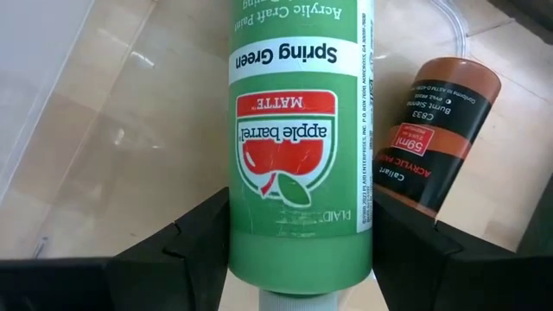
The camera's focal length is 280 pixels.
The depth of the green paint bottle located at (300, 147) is 7 cm.
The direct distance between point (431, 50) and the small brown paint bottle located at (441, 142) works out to 6 cm.
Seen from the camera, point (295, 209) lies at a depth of 7 cm.
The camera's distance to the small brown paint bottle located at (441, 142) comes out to 12 cm.
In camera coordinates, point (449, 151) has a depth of 12 cm.
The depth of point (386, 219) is 8 cm.
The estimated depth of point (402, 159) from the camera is 12 cm.
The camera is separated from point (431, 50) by 14 cm.
